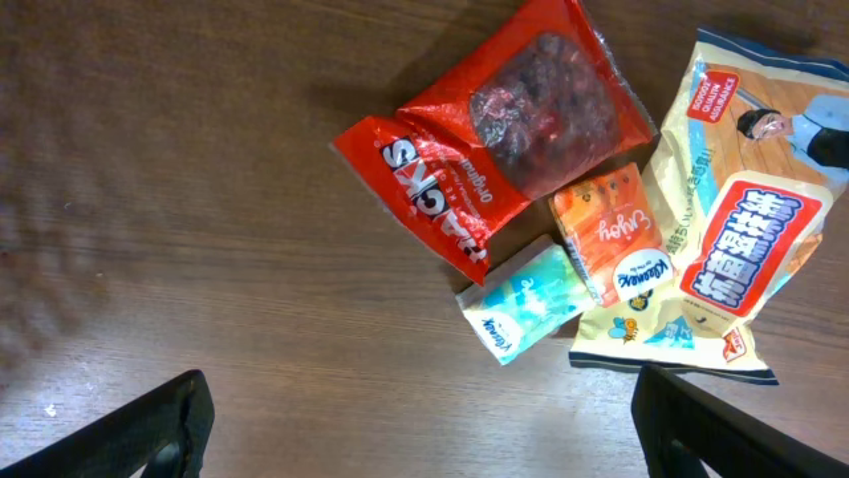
What is the depth value of the yellow snack bag located at (x=747, y=171) (metres)?
Answer:
about 0.244 m
sideways move needed to align with the yellow snack bag located at (x=747, y=171) (metres)?
Answer:
right by 0.184 m
